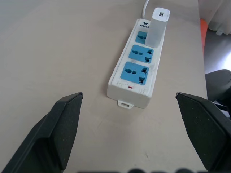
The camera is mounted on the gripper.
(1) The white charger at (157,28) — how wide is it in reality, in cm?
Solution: 2.3
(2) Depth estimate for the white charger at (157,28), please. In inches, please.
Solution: 8.0
